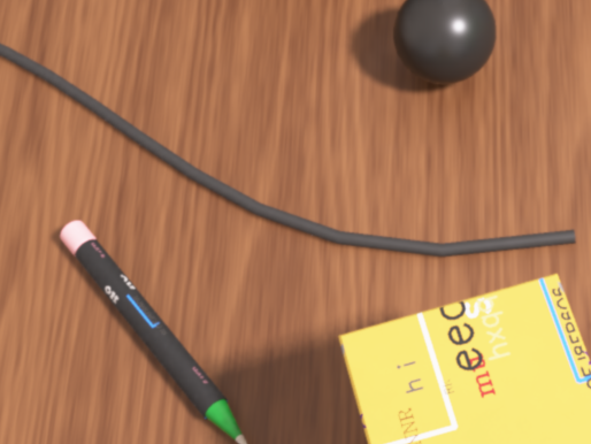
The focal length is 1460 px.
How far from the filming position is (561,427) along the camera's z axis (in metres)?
0.400

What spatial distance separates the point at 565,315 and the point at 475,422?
4.0 centimetres

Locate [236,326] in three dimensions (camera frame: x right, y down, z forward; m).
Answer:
(-0.021, 0.037, 0.515)

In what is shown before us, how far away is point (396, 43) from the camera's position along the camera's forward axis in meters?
0.533

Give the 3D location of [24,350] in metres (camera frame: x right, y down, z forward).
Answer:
(-0.098, 0.046, 0.524)

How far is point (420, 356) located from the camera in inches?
16.37

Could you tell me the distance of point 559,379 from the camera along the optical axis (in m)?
0.406

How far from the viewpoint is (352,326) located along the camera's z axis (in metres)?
0.508

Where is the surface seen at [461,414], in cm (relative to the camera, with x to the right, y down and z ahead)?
(4.6, 5.3, 40.6)

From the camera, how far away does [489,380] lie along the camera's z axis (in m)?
0.409

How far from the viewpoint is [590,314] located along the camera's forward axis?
496 millimetres

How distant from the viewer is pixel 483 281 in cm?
50.8

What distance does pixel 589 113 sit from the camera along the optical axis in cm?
53.2
